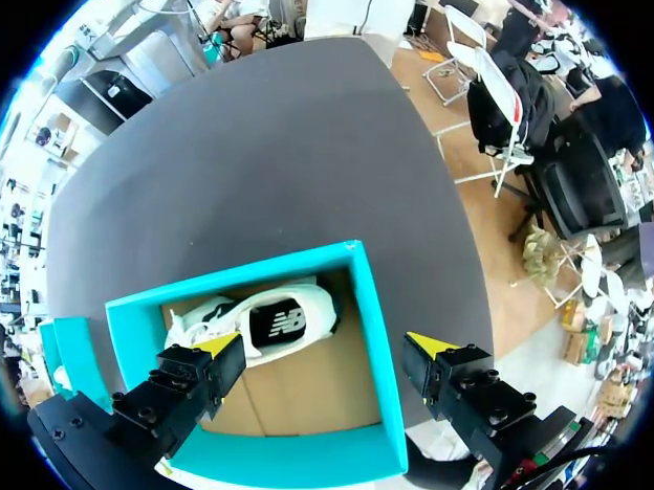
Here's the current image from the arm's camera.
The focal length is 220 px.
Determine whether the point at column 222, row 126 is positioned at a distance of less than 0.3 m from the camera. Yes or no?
no
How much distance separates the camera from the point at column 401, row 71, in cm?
132.1 cm
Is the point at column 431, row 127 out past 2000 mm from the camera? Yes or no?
no
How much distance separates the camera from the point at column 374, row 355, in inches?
9.7 in
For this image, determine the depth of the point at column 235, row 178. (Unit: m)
0.369 m
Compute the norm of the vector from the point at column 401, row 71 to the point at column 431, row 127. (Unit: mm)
641 mm
